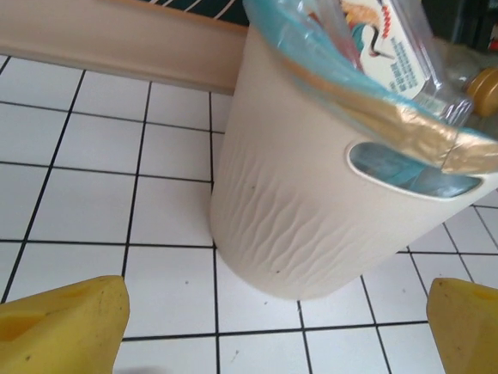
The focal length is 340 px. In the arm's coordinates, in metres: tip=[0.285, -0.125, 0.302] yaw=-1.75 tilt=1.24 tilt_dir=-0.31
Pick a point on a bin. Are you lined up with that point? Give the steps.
Bin: pixel (292, 193)
Going straight down, the gripper lands: below the picture
Offset right in the picture ~ 0.051 m
Offset up in the picture ~ 0.127 m
Picture right, in the arm's axes = (cos(yaw), sin(yaw)) = (cos(-1.75), sin(-1.75)) = (-0.178, -0.984)
Picture up, in the arm's axes = (-sin(yaw), cos(yaw)) = (0.984, -0.178)
Move = offset right * picture right + offset up * picture up = 0.051 * (-0.178, -0.984) + 0.127 * (0.984, -0.178) = (0.116, -0.073) m
Goal = tip + move = (0.285, -0.125) + (0.116, -0.073) = (0.401, -0.198) m
Distance to move = sqrt(0.116**2 + (-0.073)**2) = 0.137 m
Lined up (within 0.02 m)? 0.137 >= 0.02, so no
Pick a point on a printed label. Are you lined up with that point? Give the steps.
Printed label: pixel (386, 34)
Going straight down, the gripper lands: below the picture
Offset right in the picture ~ 0.064 m
Offset up in the picture ~ 0.162 m
Picture right, in the arm's axes = (cos(yaw), sin(yaw)) = (cos(-1.75), sin(-1.75)) = (-0.178, -0.984)
Picture up, in the arm's axes = (-sin(yaw), cos(yaw)) = (0.984, -0.178)
Move = offset right * picture right + offset up * picture up = 0.064 * (-0.178, -0.984) + 0.162 * (0.984, -0.178) = (0.148, -0.092) m
Goal = tip + move = (0.285, -0.125) + (0.148, -0.092) = (0.433, -0.217) m
Distance to move = sqrt(0.148**2 + (-0.092)**2) = 0.174 m
Lined up (within 0.02 m)? 0.174 >= 0.02, so no
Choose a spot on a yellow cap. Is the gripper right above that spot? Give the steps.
Yellow cap: pixel (489, 90)
Going straight down, the gripper lands: below the picture
Offset right in the picture ~ 0.186 m
Offset up in the picture ~ 0.196 m
Picture right, in the arm's axes = (cos(yaw), sin(yaw)) = (cos(-1.75), sin(-1.75)) = (-0.178, -0.984)
Picture up, in the arm's axes = (-sin(yaw), cos(yaw)) = (0.984, -0.178)
Move = offset right * picture right + offset up * picture up = 0.186 * (-0.178, -0.984) + 0.196 * (0.984, -0.178) = (0.160, -0.218) m
Goal = tip + move = (0.285, -0.125) + (0.160, -0.218) = (0.445, -0.343) m
Distance to move = sqrt(0.160**2 + (-0.218)**2) = 0.270 m
Lined up (within 0.02 m)? 0.270 >= 0.02, so no
